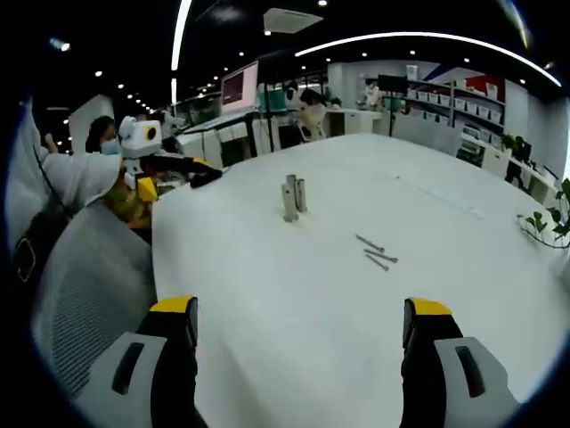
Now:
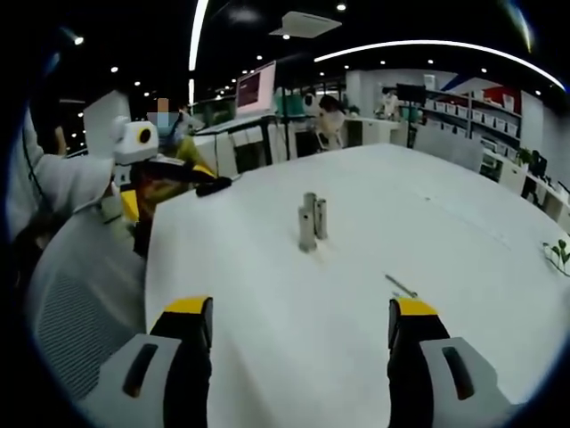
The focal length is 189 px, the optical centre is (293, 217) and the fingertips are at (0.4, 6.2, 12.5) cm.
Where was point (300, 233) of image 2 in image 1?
[284, 208]
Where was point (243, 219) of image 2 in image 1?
[235, 203]
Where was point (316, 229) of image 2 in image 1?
[297, 204]
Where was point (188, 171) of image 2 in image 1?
[189, 163]
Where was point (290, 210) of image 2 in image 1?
[275, 191]
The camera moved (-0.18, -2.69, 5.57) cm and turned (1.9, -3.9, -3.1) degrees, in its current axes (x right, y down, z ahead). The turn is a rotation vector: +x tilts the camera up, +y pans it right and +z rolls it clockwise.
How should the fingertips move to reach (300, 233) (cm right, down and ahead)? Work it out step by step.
In image 1: (284, 208)
Lens distortion: small
Without the rotation = (284, 208) rotated by (-1.9, 3.9, 3.1) degrees = (297, 214)
Parallax in y = 214 - 233 = -19 px
Pixels from centre = 214 - 217 = -3 px
Depth = (focal length * move down - pixels from centre * move ahead) / parallax = (189 * (-2.69) - (-3) * 5.57) / (-19) = (-508.41 - (-16.71)) / (-19) = -491.7 / (-19) = 25.9 cm
Right of the camera = (x - centre x) * depth / focal length = (300 - 293) * 25.9 / 189 = 1.0 cm
Down from the camera = (y - centre y) * depth / focal length = (233 - 217) * 25.9 / 189 = 2.2 cm
From the fingertips = (right, down, depth) - fingertips = (1.0, 2.2, 25.9) - (0.4, 6.2, 12.5) = (0.6, -4.0, 13.4) cm
Between the fingers? no
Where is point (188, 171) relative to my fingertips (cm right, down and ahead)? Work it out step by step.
In image 1: (189, 163)
Lens distortion: too large to triangulate
Depth ~ 26.9 cm
Right of the camera ~ -17.3 cm
Down from the camera ~ -7.5 cm
From the fingertips = (right, down, depth) - fingertips = (-17.3, -7.5, 26.9) - (0.4, 6.2, 12.5) = (-17.7, -13.7, 14.4) cm
Between the fingers? no
